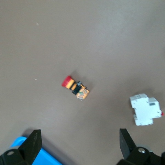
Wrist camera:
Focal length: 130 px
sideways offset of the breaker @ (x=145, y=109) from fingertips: Right: 16 cm
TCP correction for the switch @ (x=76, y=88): Left: 2 cm; up: 2 cm
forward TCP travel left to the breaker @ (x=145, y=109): 18 cm
